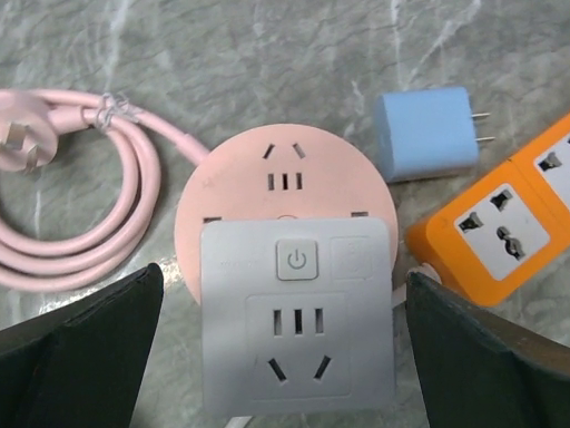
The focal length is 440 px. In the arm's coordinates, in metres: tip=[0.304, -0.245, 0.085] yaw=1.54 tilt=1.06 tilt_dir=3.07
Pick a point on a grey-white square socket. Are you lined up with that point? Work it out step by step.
Grey-white square socket: at (300, 327)
Going straight down, the gripper lands at: (282, 279)
Error right in the image ≈ 0.004 m
Error up in the image ≈ -0.015 m
Image right, in the arm's axes = (cos(yaw), sin(yaw)) = (cos(1.54), sin(1.54)) = (0.031, 1.000)
Image up, in the arm's axes = (-sin(yaw), cos(yaw)) = (-1.000, 0.031)
Move = error right × image right + error up × image up = 0.004 × (0.031, 1.000) + (-0.015) × (-1.000, 0.031) = (0.015, 0.004) m
Goal = tip + move = (0.304, -0.245) + (0.015, 0.004) = (0.319, -0.241) m
Length of the move = √(0.015² + 0.004²) = 0.016 m
Lined up (within 0.02 m)? 0.016 < 0.02, so yes
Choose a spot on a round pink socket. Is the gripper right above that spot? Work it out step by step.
Round pink socket: at (281, 175)
Going straight down, the gripper lands at: (282, 279)
Error right in the image ≈ -0.001 m
Error up in the image ≈ 0.049 m
Image right, in the arm's axes = (cos(yaw), sin(yaw)) = (cos(1.54), sin(1.54)) = (0.031, 1.000)
Image up, in the arm's axes = (-sin(yaw), cos(yaw)) = (-1.000, 0.031)
Move = error right × image right + error up × image up = -0.001 × (0.031, 1.000) + 0.049 × (-1.000, 0.031) = (-0.049, 0.001) m
Goal = tip + move = (0.304, -0.245) + (-0.049, 0.001) = (0.255, -0.244) m
Length of the move = √((-0.049)² + 0.001²) = 0.049 m
Lined up (within 0.02 m)? 0.049 ≥ 0.02, so no
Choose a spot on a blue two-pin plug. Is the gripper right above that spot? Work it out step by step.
Blue two-pin plug: at (426, 147)
Going straight down, the gripper lands at: (282, 279)
Error right in the image ≈ 0.067 m
Error up in the image ≈ 0.065 m
Image right, in the arm's axes = (cos(yaw), sin(yaw)) = (cos(1.54), sin(1.54)) = (0.031, 1.000)
Image up, in the arm's axes = (-sin(yaw), cos(yaw)) = (-1.000, 0.031)
Move = error right × image right + error up × image up = 0.067 × (0.031, 1.000) + 0.065 × (-1.000, 0.031) = (-0.063, 0.069) m
Goal = tip + move = (0.304, -0.245) + (-0.063, 0.069) = (0.241, -0.176) m
Length of the move = √((-0.063)² + 0.069²) = 0.093 m
Lined up (within 0.02 m)? 0.093 ≥ 0.02, so no
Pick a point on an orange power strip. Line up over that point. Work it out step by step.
Orange power strip: at (552, 214)
Going straight down, the gripper lands at: (282, 279)
Error right in the image ≈ 0.125 m
Error up in the image ≈ 0.034 m
Image right, in the arm's axes = (cos(yaw), sin(yaw)) = (cos(1.54), sin(1.54)) = (0.031, 1.000)
Image up, in the arm's axes = (-sin(yaw), cos(yaw)) = (-1.000, 0.031)
Move = error right × image right + error up × image up = 0.125 × (0.031, 1.000) + 0.034 × (-1.000, 0.031) = (-0.030, 0.126) m
Goal = tip + move = (0.304, -0.245) + (-0.030, 0.126) = (0.274, -0.119) m
Length of the move = √((-0.030)² + 0.126²) = 0.130 m
Lined up before moving (within 0.02 m)? 0.130 ≥ 0.02, so no
